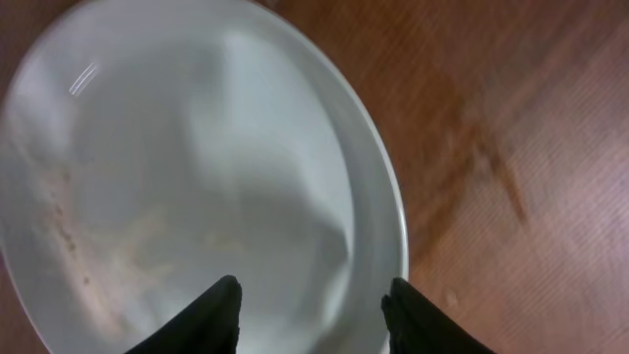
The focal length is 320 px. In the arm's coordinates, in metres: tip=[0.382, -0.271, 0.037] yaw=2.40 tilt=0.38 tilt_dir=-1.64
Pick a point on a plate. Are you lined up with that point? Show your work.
Plate: at (195, 165)
Going straight down, the gripper lands at: (333, 251)
Offset right in the picture ≈ -0.061 m
Offset up in the picture ≈ 0.034 m
Picture right, in the arm's axes = (cos(yaw), sin(yaw)) = (cos(2.40), sin(2.40)) = (-0.737, 0.675)
Picture up, in the arm's axes = (-sin(yaw), cos(yaw)) = (-0.675, -0.737)
Move = offset right × picture right + offset up × picture up = -0.061 × (-0.737, 0.675) + 0.034 × (-0.675, -0.737) = (0.022, -0.066) m
Target = tip + move = (0.382, -0.271) + (0.022, -0.066) = (0.404, -0.337) m
Length of the move = √(0.022² + (-0.066)²) = 0.070 m
Lined up (within 0.02 m)? 0.070 ≥ 0.02, so no
